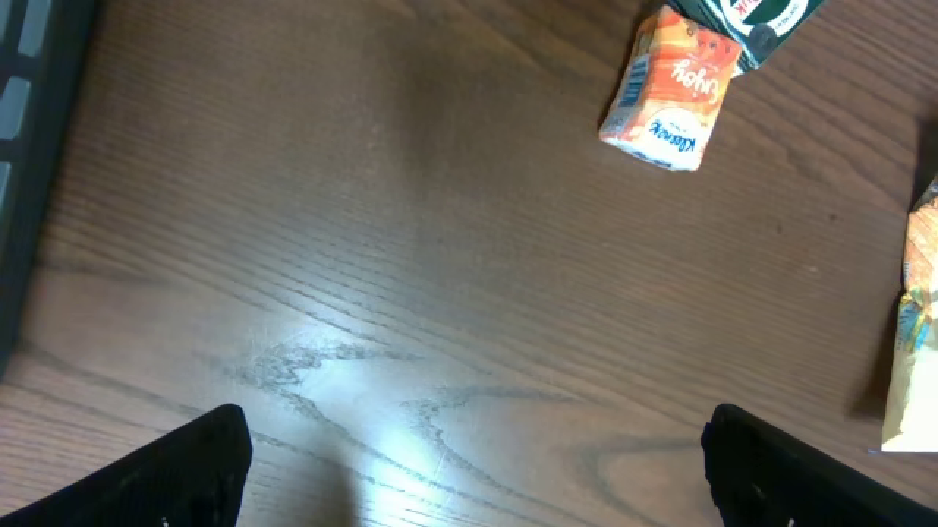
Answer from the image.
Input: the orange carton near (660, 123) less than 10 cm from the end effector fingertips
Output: No
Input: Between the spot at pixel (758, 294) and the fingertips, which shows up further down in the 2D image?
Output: The fingertips
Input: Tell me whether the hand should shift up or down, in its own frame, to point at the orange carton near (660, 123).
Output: Up
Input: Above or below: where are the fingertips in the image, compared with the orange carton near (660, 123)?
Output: Below
